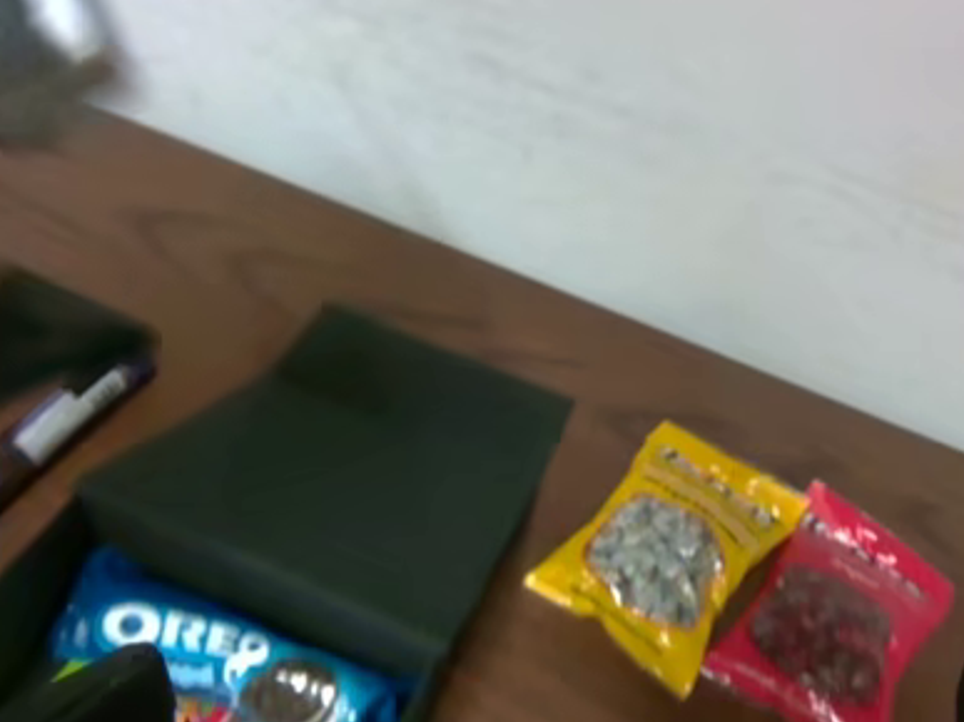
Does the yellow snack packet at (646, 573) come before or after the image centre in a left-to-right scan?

after

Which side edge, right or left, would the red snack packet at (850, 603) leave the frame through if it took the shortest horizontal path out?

right

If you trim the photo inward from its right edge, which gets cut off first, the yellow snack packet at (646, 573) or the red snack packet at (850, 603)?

the red snack packet

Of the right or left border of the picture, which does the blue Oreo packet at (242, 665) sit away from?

right

